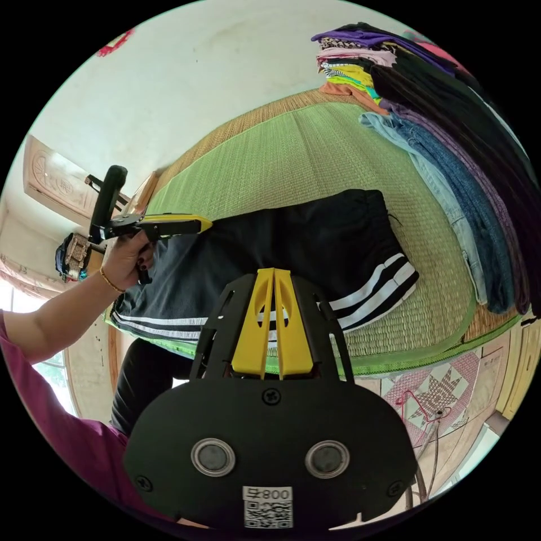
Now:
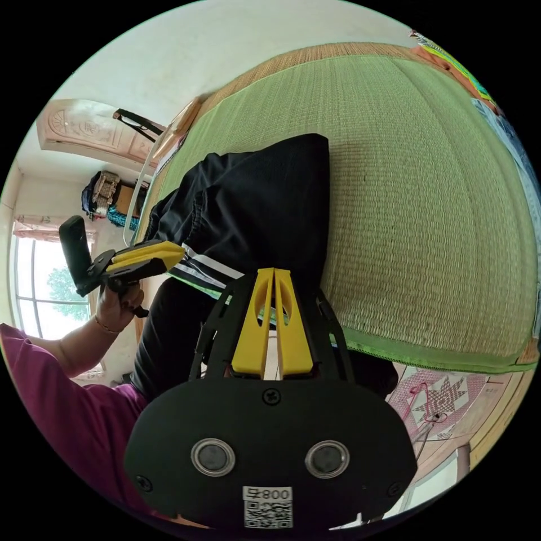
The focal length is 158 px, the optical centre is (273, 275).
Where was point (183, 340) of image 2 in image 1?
[153, 391]
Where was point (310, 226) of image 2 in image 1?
[211, 289]
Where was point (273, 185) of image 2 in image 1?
[191, 264]
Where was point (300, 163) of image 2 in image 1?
[205, 247]
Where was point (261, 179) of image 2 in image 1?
[185, 260]
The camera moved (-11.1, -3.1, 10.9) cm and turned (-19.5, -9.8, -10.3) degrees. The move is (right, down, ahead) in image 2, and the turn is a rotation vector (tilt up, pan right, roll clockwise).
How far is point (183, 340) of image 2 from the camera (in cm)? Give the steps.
In image 1: (153, 391)
Lens distortion: too large to triangulate
Estimated depth ≈ 42.4 cm
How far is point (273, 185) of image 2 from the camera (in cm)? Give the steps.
In image 1: (191, 264)
Lens distortion: too large to triangulate
Estimated depth ≈ 21.7 cm
